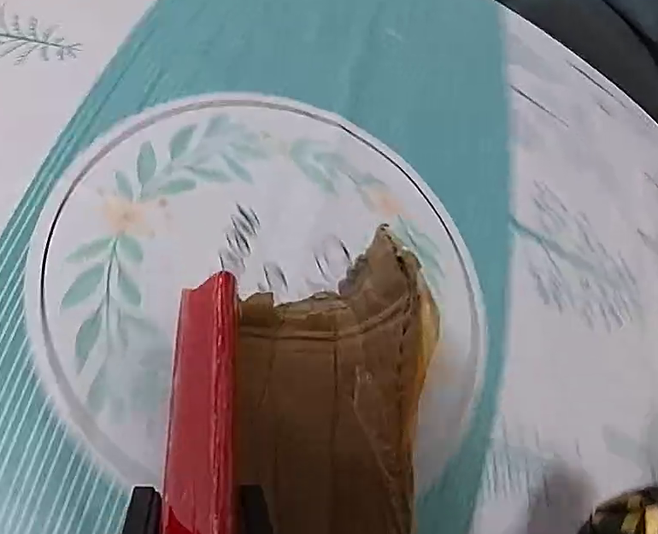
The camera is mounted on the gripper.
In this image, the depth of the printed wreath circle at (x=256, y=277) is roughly 8.1 inches.
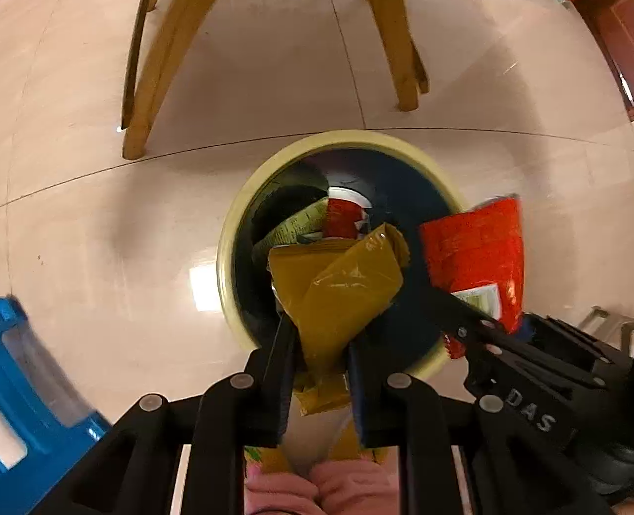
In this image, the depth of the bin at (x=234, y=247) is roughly 9.7 inches.
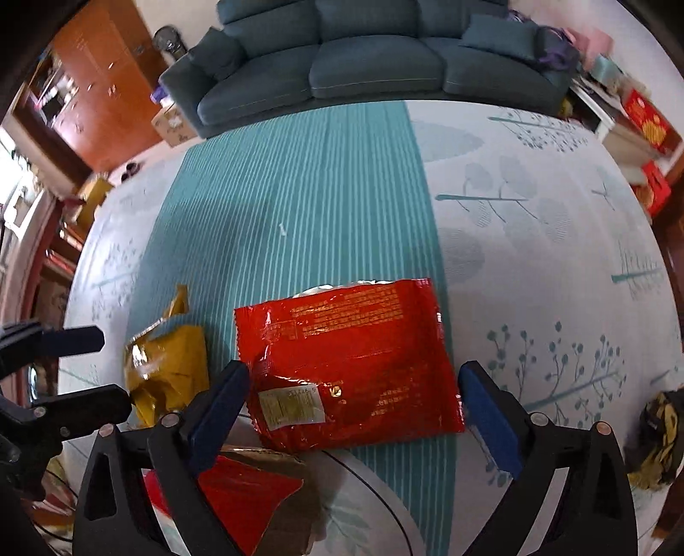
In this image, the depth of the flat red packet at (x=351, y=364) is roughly 4.0 inches.
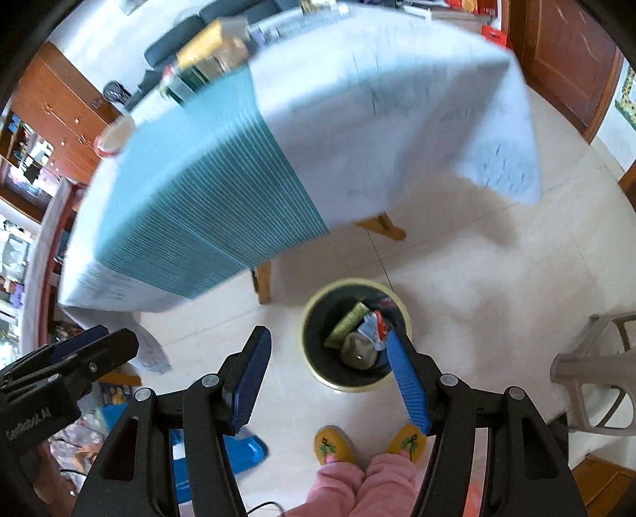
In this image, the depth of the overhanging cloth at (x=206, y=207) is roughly 7.4 inches.
